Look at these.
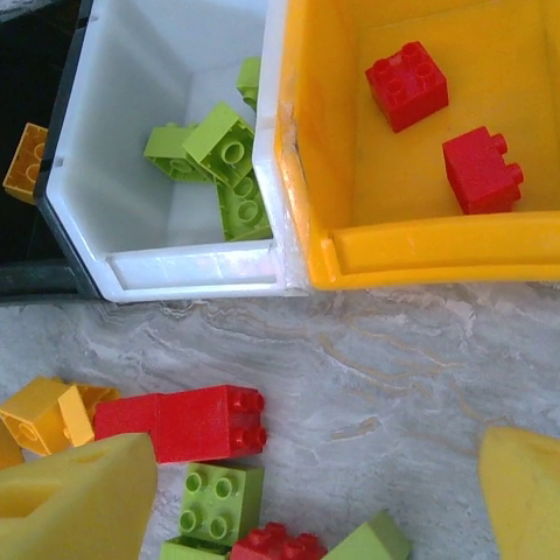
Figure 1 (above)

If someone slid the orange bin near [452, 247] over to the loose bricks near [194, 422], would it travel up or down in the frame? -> down
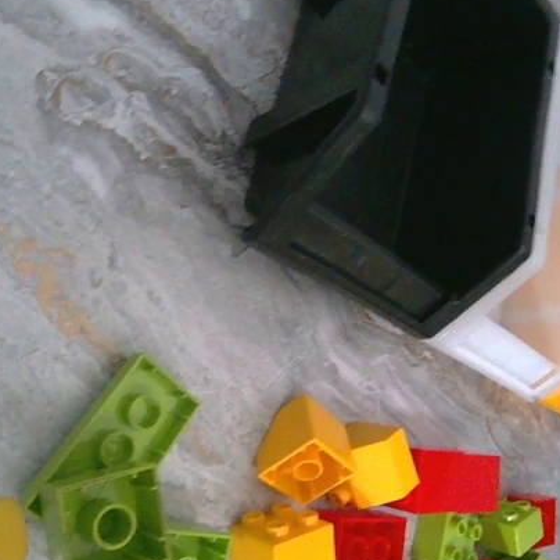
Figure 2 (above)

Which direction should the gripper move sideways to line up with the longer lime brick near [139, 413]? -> left
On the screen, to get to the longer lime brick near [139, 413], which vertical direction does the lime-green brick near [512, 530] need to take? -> up
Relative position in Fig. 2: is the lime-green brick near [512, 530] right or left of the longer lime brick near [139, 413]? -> right
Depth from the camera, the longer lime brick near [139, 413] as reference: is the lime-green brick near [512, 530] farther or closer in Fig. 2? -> farther
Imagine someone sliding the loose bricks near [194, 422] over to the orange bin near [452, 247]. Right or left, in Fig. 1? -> right
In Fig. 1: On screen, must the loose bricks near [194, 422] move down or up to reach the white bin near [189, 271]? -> up
